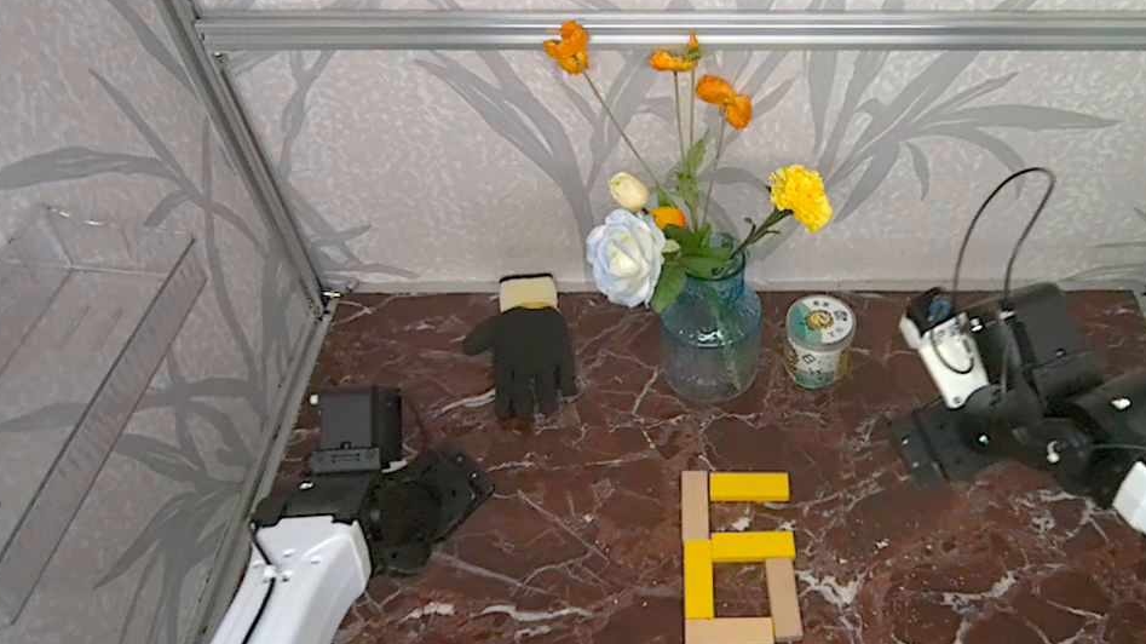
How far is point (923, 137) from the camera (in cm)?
110.0
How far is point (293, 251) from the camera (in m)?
1.192
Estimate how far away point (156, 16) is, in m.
0.923
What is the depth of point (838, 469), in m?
1.052
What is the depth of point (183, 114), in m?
0.980
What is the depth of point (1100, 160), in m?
1.125
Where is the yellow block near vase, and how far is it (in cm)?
(721, 488), 102.2 cm
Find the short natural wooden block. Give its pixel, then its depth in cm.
(694, 484), 102.0 cm
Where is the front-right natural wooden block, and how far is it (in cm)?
(783, 609), 92.5 cm
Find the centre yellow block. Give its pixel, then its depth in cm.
(730, 545), 98.0 cm
